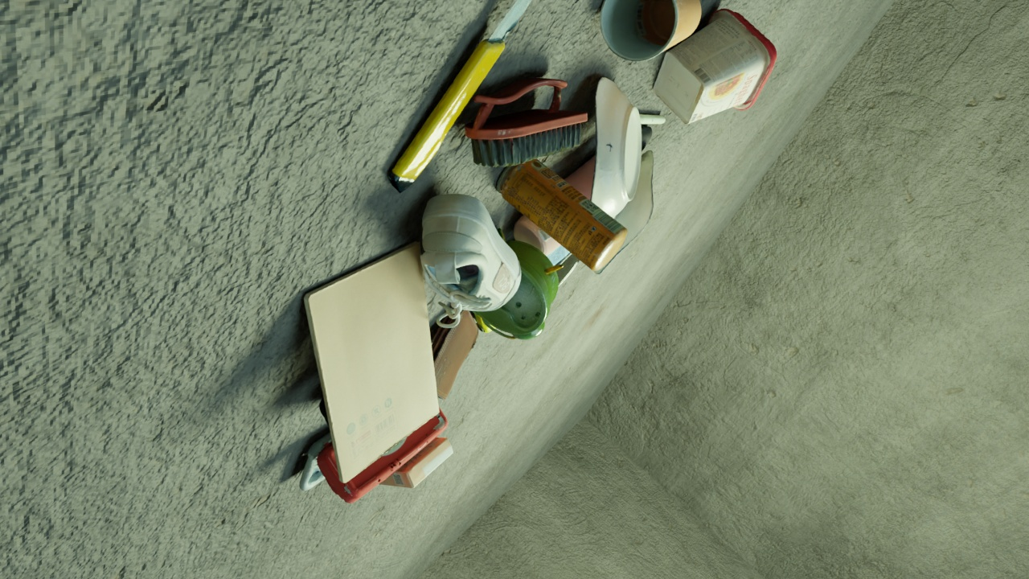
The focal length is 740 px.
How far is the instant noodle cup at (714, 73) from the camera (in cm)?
99.3
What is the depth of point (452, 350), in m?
0.98
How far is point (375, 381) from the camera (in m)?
0.78
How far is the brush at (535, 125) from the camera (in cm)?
68.6
